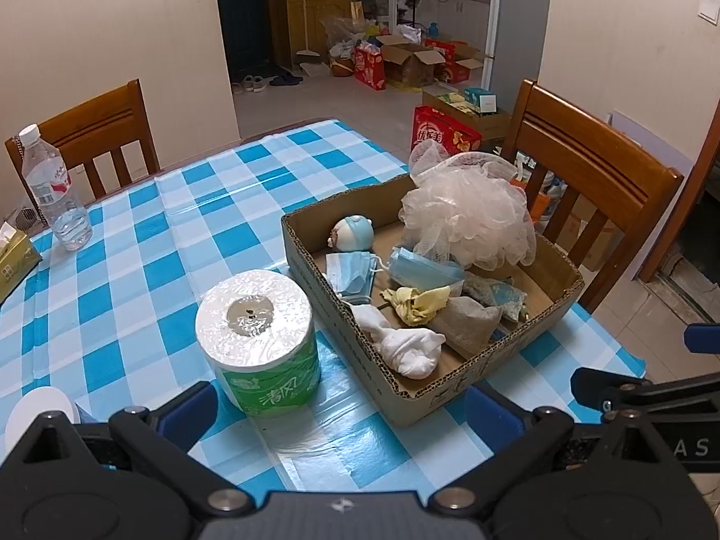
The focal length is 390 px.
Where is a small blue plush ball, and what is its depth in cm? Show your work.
Pixel: (351, 231)
Opposite edges: (329, 234), (373, 232)
Apparent size = sqrt((373 - 329)^2 + (234 - 232)^2) = 44 px
Actual size ≈ 5.1 cm
Depth = focal length * actual size / apparent size = 390 * 5.1 / 44 = 45.2 cm
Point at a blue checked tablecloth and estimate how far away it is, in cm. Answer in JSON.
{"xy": [139, 278], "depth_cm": 47.1}
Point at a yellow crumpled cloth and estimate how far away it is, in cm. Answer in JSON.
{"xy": [416, 304], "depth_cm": 37.6}
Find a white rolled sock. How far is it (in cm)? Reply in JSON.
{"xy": [411, 348], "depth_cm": 34.6}
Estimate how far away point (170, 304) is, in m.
0.440
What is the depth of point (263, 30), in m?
3.207
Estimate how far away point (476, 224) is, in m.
0.340
